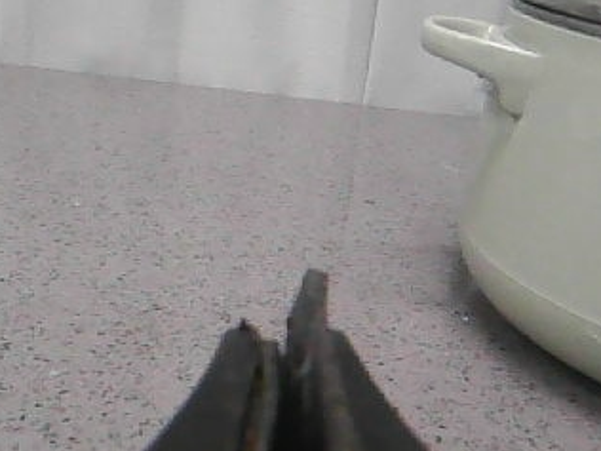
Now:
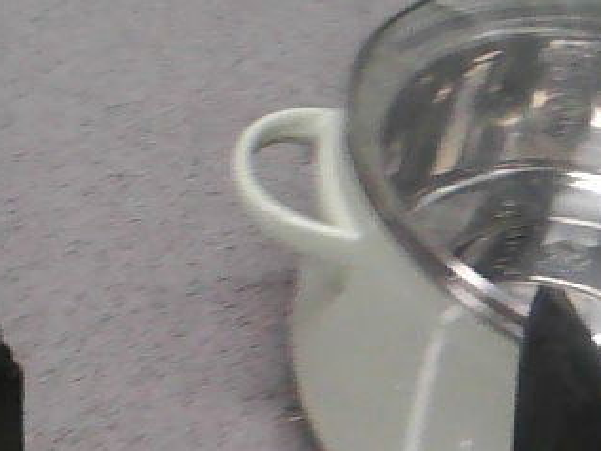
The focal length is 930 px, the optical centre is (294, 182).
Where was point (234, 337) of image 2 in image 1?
[399, 273]
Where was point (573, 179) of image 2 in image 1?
out of view
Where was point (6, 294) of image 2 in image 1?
[192, 231]
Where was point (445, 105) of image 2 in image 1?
hidden
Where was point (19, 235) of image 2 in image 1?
[201, 205]
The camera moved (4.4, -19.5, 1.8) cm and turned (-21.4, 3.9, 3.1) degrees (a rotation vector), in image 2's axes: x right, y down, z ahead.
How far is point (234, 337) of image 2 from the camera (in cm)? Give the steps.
In image 1: (399, 273)
Lens distortion: small
Corrected for the turn = (399, 273) rotated by (21.4, -3.9, -3.1) degrees = (332, -85)
Disparity in y = -85 - 337 = -422 px
Pixels from centre = -85 - 182 = -267 px
Depth = (focal length · move down - pixels from centre · move ahead) / disparity = (930 · (-19.5) - (-267) · 1.8) / (-422) = (-18135 - (-480.6)) / (-422) = -17654.4 / (-422) = 41.8 cm
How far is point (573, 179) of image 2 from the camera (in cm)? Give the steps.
In image 1: out of view, so can't triangulate
Depth ≈ 43.2 cm
